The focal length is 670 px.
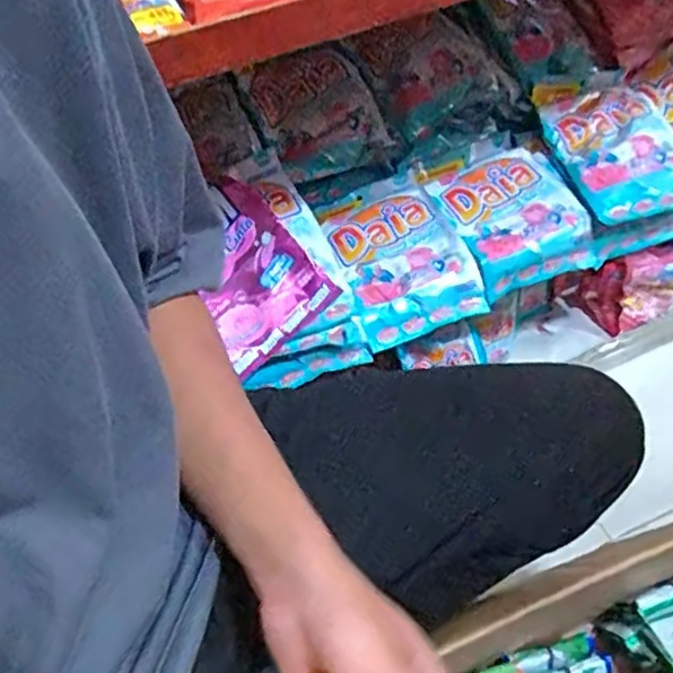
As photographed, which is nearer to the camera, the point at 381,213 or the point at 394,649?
the point at 394,649

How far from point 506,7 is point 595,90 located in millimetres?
157

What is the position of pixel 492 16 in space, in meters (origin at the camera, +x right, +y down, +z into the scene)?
(0.198, -0.405, 0.853)

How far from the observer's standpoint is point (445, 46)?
835 mm

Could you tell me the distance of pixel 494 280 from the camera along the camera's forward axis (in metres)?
0.767

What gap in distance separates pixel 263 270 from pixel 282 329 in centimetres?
6.4

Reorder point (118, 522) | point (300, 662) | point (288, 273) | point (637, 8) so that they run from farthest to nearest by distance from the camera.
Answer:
point (637, 8)
point (288, 273)
point (300, 662)
point (118, 522)

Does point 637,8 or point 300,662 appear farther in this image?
point 637,8

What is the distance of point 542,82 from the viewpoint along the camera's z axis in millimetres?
841

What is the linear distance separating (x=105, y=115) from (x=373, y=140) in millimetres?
563

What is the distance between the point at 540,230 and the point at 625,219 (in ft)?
0.330

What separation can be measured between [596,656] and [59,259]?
0.681m

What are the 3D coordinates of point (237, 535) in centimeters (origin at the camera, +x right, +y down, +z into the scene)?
(-5.7, 11.4, 38.6)

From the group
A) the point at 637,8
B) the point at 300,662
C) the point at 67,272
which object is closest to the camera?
the point at 67,272

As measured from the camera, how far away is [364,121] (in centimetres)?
81.1

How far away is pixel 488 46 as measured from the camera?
853 millimetres

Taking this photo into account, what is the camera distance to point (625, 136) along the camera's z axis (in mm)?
808

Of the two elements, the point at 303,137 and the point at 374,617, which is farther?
the point at 303,137

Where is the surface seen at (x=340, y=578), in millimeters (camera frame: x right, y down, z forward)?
(2, 130, 361)

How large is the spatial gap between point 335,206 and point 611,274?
0.471 m

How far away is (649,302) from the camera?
1.050 metres

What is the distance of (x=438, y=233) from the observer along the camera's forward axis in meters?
0.767

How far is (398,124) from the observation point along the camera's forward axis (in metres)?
0.807
